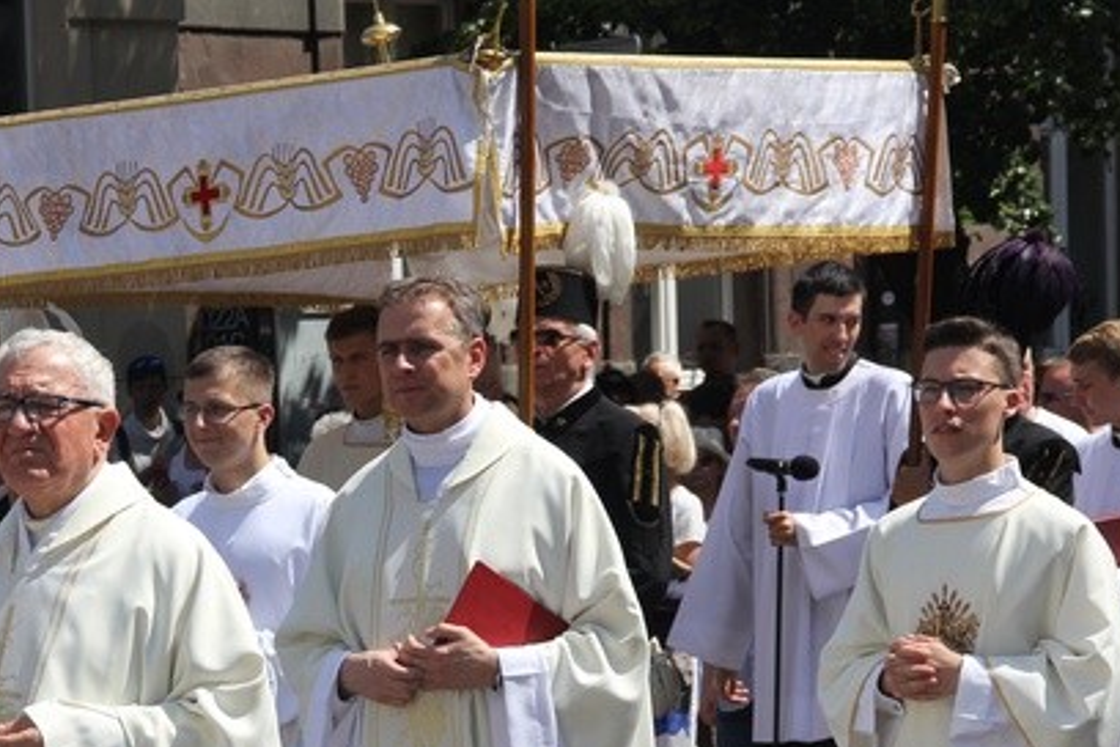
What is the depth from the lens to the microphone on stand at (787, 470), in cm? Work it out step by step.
Edges: (748, 467), (819, 464)
Physical span parallel to the image plane ~ 21.7 cm
Span in the image = sqrt((819 - 748)**2 + (467 - 464)**2) = 71 px
Focal length ~ 3630 px
Depth = focal length * physical span / span in the image = 3630 * 21.7 / 71 = 1109.5 cm
